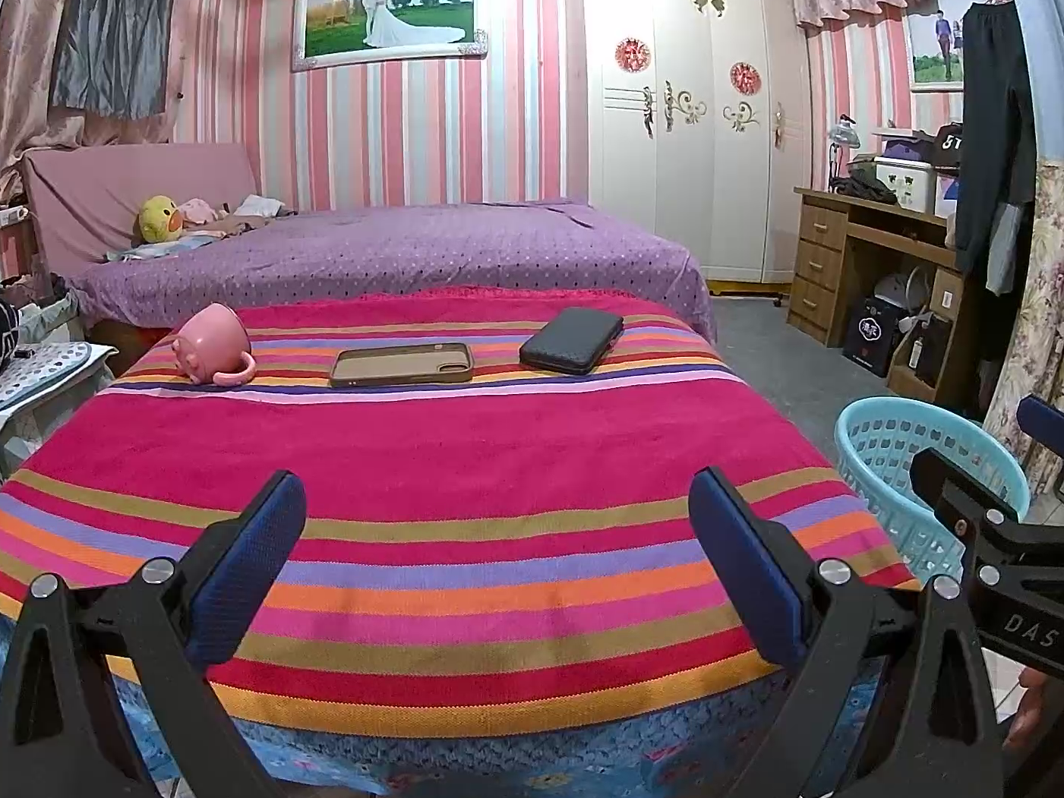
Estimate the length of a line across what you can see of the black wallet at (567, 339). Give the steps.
Actual size ≈ 8.7 cm
Edges: (534, 334), (611, 346)
Size in pixels = √((611 - 534)² + (346 - 334)²) = 78 px
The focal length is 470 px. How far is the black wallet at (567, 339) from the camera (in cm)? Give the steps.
Distance = focal length × actual size / size in pixels = 470 × 8.7 / 78 = 52.4 cm
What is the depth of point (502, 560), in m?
0.244
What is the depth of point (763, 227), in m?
2.532
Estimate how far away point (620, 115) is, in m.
2.309
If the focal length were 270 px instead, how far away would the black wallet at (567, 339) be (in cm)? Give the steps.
Distance = focal length × actual size / size in pixels = 270 × 8.7 / 78 = 30.1 cm
